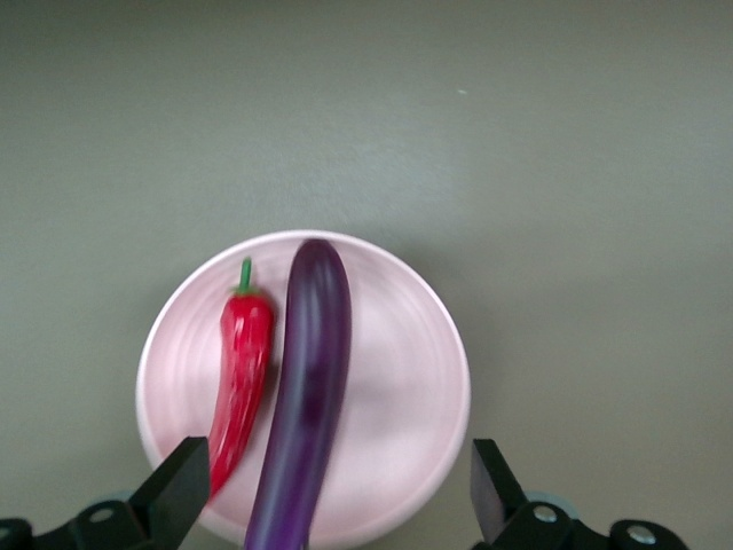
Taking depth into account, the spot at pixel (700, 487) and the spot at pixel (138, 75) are 475 millimeters apart.
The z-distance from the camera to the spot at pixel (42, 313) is 273 millimeters.
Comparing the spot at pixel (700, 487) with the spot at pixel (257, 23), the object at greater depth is the spot at pixel (700, 487).
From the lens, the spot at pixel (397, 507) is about 285 millimeters away.
